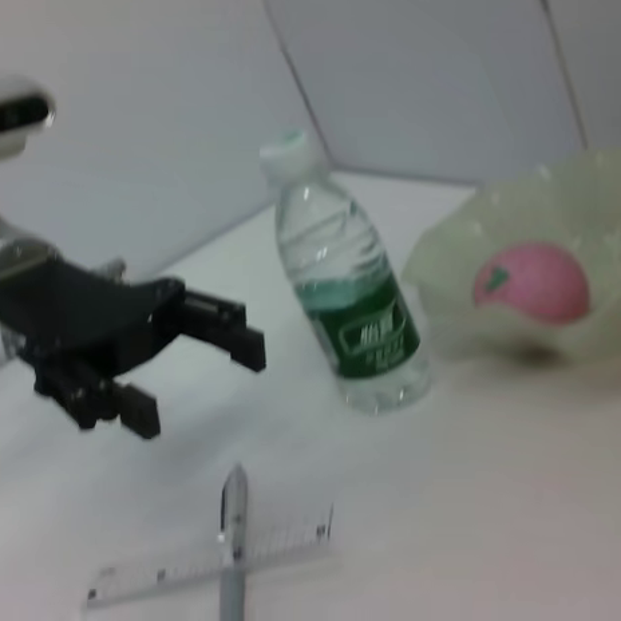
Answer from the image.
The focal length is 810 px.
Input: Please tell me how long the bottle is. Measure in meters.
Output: around 0.178m
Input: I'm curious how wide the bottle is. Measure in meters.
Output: around 0.057m
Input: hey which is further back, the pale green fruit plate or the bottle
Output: the pale green fruit plate
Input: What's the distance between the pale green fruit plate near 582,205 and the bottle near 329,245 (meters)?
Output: around 0.218m
